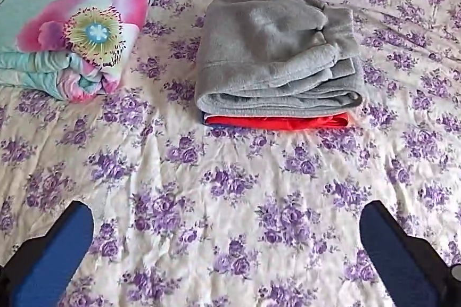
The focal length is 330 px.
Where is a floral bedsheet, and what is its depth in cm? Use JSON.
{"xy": [207, 207], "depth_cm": 39.2}
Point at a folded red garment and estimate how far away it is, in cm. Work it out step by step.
Pixel: (281, 123)
Endpoints: (206, 124), (349, 121)
Span in the image = √((349 - 206)² + (124 - 121)²) = 143 px
Actual span ≈ 21.3 cm
Distance from the camera = focal length · actual span / span in the image = 330 · 21.3 / 143 = 49.2 cm
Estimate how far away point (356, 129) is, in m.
0.469
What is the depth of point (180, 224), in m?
0.378
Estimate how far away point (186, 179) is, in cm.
41.2
